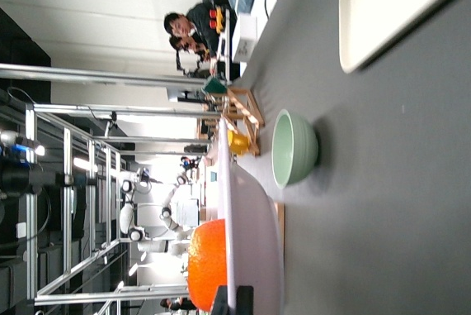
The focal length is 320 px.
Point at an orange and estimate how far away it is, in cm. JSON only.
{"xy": [207, 265], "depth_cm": 19.6}
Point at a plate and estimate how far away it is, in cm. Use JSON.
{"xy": [256, 236], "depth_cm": 16.9}
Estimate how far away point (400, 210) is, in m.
0.33
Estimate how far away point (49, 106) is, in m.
1.88
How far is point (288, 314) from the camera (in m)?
0.70
